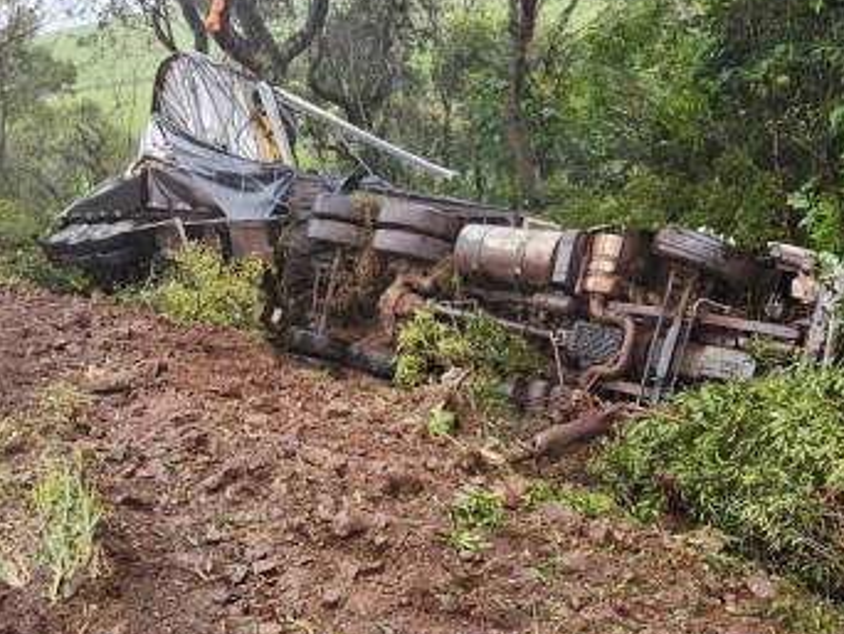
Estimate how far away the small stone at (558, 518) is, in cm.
414.5
